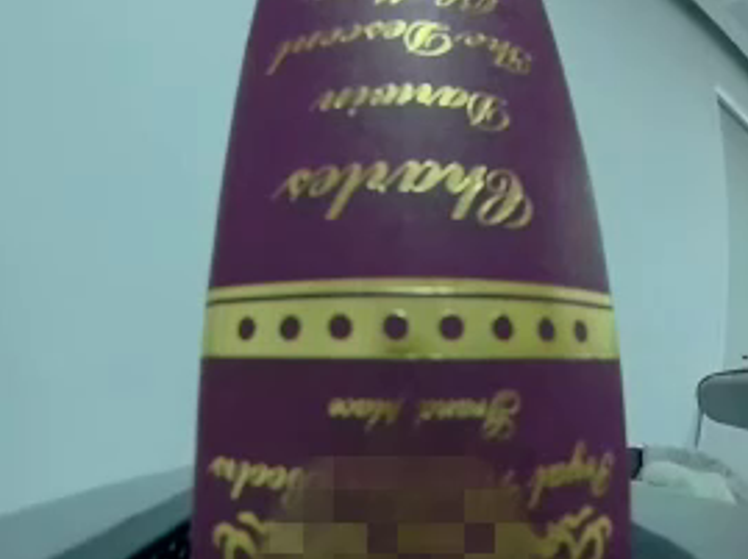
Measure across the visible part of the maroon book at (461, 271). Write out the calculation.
Actual size ≈ 7.0 cm
Edges: (213, 279), (602, 267)
Apparent size = √((602 - 213)² + (279 - 267)²) = 389 px
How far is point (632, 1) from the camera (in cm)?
140.3
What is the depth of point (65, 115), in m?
0.654
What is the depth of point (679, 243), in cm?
139.1
